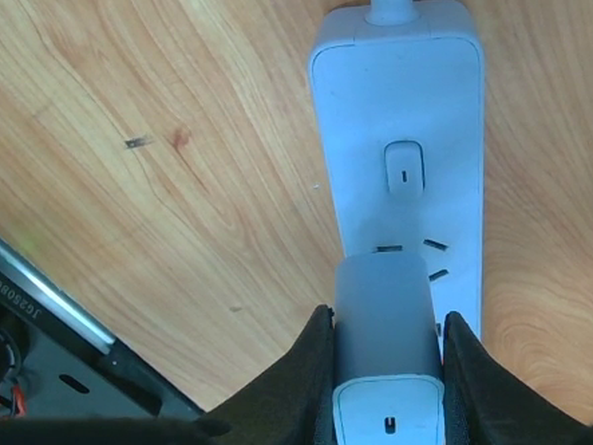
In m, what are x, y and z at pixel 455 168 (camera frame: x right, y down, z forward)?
(0.045, -0.015, 0.158)

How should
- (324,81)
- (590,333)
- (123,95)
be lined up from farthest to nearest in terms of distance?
(590,333), (123,95), (324,81)

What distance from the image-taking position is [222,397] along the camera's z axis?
11.50 inches

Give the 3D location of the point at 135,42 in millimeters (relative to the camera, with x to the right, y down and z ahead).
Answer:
(-45, -51, 177)

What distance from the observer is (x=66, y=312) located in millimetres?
261

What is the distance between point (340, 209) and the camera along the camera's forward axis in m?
0.173

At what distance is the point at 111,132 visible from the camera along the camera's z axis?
0.199 metres

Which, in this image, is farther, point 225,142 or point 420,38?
point 225,142

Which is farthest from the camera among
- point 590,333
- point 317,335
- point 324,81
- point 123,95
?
point 590,333

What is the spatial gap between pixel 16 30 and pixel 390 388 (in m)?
0.144

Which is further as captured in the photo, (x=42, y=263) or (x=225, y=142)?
(x=42, y=263)

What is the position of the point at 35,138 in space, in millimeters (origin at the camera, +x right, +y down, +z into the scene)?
(-83, -27, 204)

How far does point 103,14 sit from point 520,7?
115mm

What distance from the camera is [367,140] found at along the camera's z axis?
156mm

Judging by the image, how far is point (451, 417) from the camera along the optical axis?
0.103 metres

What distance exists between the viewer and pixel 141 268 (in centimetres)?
23.9

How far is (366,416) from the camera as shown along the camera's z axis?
5.15 inches

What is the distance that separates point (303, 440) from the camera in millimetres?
75

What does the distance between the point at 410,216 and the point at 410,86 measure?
4.2cm

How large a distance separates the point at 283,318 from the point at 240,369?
4.4 cm

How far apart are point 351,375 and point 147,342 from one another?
0.162m

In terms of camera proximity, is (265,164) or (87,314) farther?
(87,314)

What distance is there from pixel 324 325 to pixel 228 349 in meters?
0.143
